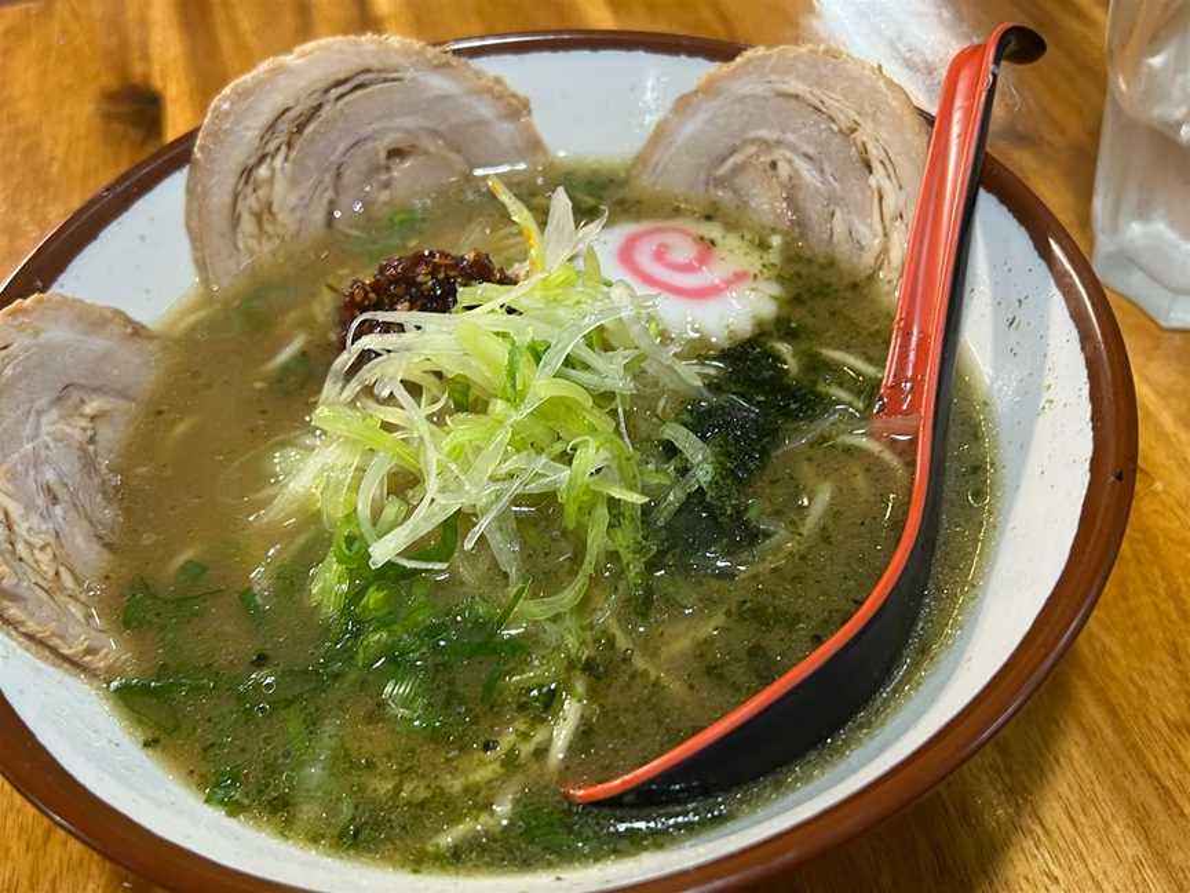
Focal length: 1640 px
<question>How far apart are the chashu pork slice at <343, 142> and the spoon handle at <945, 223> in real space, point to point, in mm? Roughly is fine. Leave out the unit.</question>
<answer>140</answer>
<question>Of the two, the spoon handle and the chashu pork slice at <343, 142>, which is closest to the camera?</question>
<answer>spoon handle</answer>
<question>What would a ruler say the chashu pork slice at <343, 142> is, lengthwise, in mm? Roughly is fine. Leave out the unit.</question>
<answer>78</answer>
